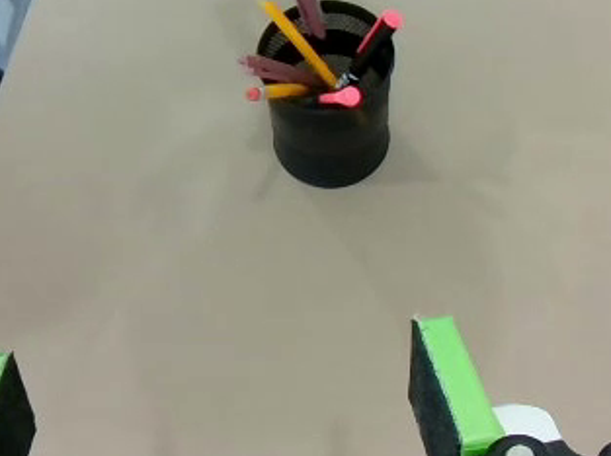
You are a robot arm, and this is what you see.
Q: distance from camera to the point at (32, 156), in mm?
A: 514
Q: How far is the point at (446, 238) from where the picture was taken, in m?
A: 0.468
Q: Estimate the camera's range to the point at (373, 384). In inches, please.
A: 17.1
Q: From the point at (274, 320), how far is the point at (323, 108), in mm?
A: 142
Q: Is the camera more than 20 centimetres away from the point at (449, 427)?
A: nope
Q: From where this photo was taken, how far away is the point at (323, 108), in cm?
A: 40.3
